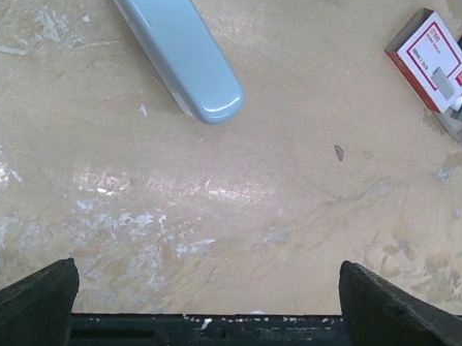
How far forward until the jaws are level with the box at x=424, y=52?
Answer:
19.6 centimeters
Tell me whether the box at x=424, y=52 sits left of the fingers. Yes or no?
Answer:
no
